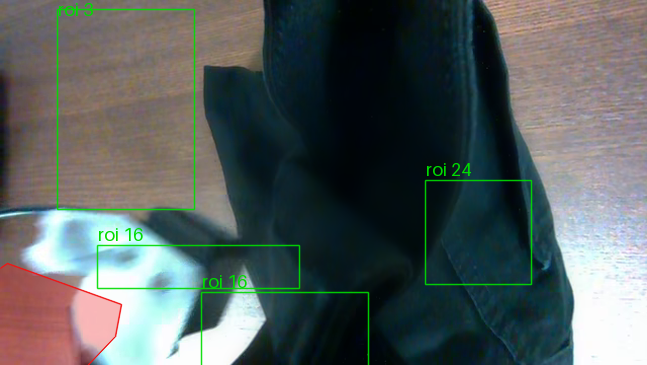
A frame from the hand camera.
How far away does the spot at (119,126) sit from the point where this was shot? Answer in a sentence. From the lens, the spot at (119,126) is about 35.4 cm away.
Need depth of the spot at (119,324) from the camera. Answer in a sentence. The range from the camera to the spot at (119,324) is 12.9 cm.
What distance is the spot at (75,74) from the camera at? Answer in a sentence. Relative to the camera, the spot at (75,74) sits at a depth of 36.4 cm.
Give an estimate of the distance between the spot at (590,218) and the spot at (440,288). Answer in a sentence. The estimated distance from the spot at (440,288) to the spot at (590,218) is 12.3 cm.
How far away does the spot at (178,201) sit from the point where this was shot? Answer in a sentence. Measured from the camera, the spot at (178,201) is 34.3 cm away.
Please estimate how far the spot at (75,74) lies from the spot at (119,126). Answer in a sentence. The estimated distance from the spot at (119,126) to the spot at (75,74) is 8.2 cm.
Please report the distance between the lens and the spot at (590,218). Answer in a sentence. In this image, the depth of the spot at (590,218) is roughly 24.4 cm.
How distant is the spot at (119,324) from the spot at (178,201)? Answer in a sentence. The 3D distance between the spot at (178,201) and the spot at (119,324) comes to 22.7 cm.
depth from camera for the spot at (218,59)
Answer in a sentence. In camera coordinates, the spot at (218,59) has a depth of 31.4 cm.
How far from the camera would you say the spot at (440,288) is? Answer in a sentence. The depth at the spot at (440,288) is 26.4 cm.
